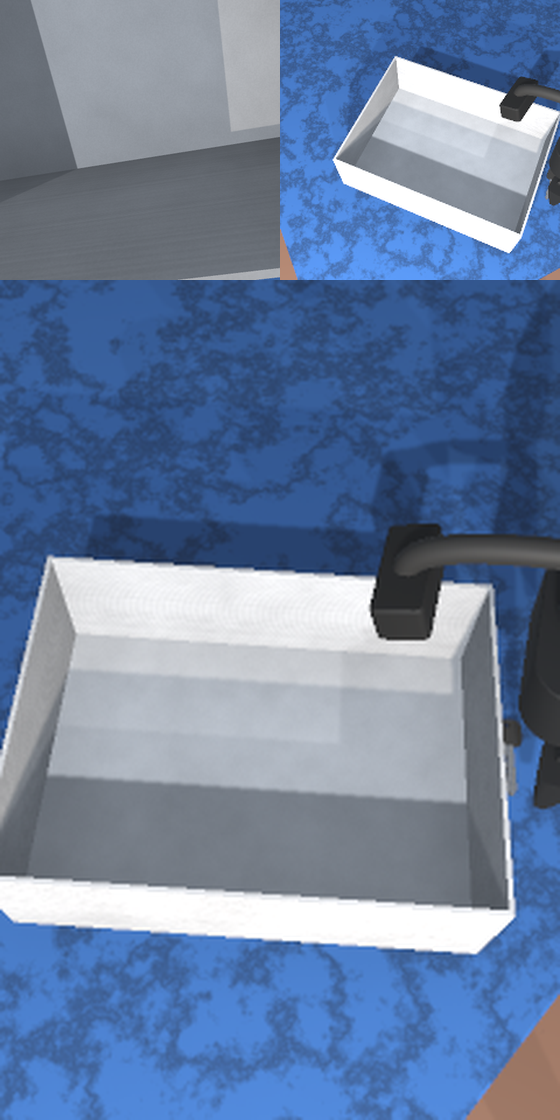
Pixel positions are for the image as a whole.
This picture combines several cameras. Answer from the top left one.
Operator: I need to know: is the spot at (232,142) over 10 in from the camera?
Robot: No
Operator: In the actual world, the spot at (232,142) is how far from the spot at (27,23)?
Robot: Estimated: 4.2 in.
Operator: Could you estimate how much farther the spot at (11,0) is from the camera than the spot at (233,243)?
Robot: I'd say 2.0 in.
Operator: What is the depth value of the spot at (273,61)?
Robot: Maybe 5.2 in.
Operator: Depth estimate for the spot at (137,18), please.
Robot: That's 5.1 in.
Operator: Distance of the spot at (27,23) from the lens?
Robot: The depth is 5.3 in.
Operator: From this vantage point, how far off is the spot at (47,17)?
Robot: It's 5.2 in away.
